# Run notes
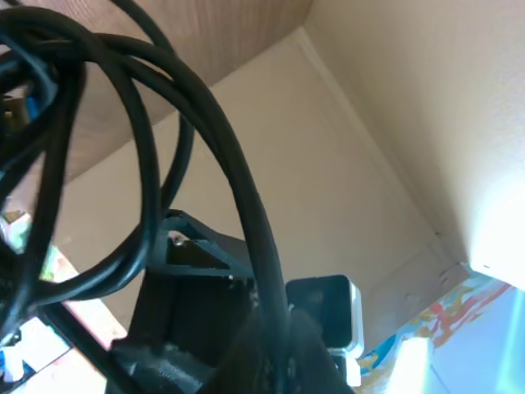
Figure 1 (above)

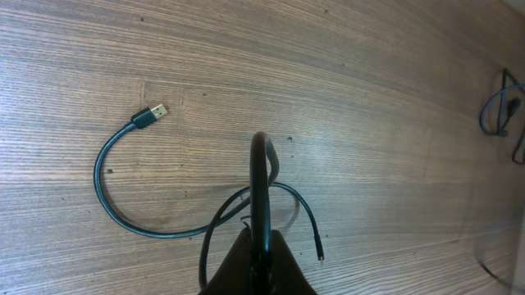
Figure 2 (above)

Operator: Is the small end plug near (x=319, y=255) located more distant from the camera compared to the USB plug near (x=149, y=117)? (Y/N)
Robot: Y
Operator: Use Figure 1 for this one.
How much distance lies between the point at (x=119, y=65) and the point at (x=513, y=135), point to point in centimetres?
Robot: 52.2
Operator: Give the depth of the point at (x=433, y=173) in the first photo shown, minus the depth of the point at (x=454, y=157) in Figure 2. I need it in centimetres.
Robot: 18.9
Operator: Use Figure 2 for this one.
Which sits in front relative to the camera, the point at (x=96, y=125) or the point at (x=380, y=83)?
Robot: point at (x=96, y=125)
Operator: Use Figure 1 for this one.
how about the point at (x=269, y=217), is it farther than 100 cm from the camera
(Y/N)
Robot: N
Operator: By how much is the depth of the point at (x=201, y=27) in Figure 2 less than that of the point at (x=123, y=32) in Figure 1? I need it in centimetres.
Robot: 15.0
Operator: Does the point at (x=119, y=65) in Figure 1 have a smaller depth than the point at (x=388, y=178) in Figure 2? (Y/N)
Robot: Y
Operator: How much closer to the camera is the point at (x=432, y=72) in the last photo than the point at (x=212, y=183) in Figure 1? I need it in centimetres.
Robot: 38.8
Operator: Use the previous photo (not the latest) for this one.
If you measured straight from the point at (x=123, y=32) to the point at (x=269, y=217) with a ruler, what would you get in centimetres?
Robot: 53.6
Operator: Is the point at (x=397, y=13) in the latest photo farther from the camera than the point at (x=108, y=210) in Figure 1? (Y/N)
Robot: N
